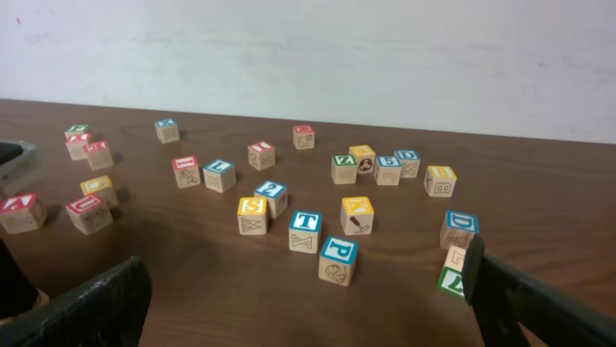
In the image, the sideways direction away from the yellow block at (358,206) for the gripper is left.
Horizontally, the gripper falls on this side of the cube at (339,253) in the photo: left
